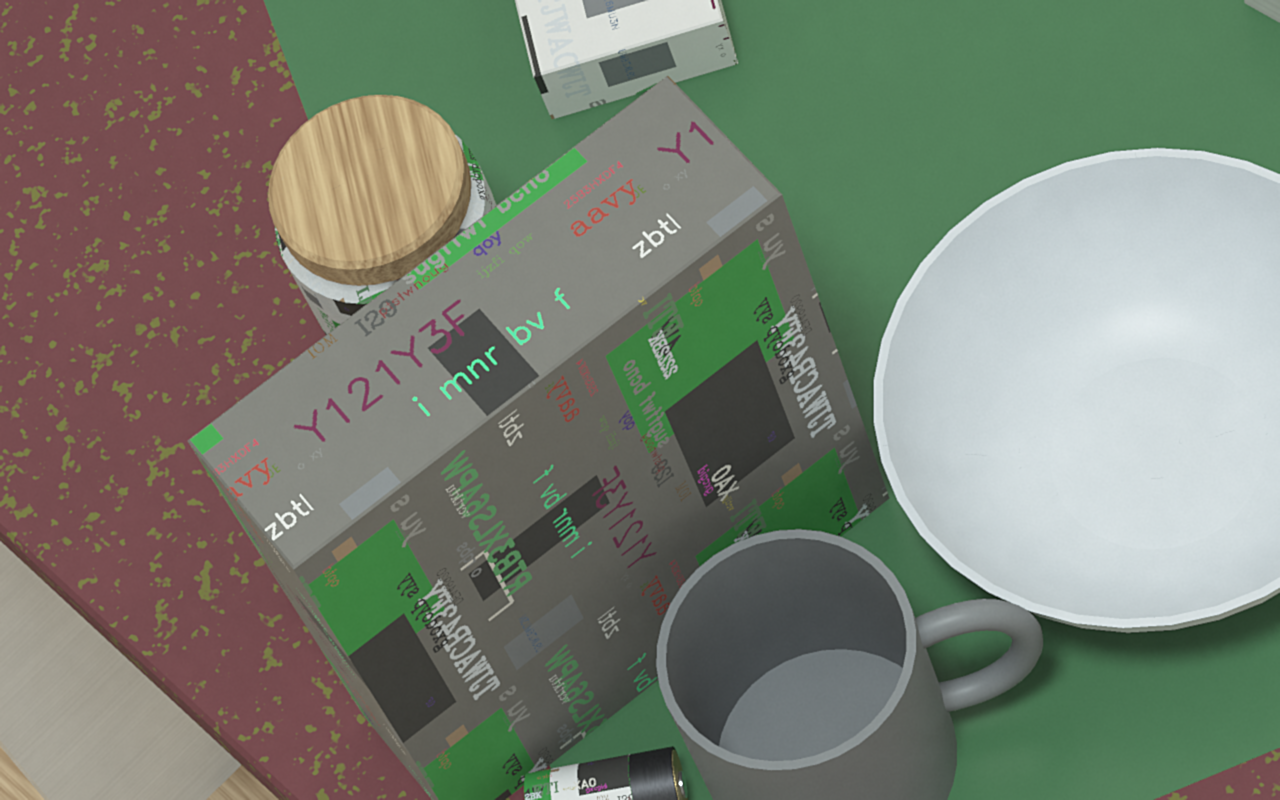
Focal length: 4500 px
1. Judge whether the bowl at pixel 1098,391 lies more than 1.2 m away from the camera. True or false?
True
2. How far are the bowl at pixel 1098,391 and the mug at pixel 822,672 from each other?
0.14 m
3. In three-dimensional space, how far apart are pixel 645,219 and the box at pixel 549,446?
0.08 m
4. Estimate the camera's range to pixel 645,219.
1.35 m
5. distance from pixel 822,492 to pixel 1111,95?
0.19 m
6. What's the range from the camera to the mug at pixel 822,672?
1.49 m
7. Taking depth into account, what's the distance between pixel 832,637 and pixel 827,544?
0.07 m
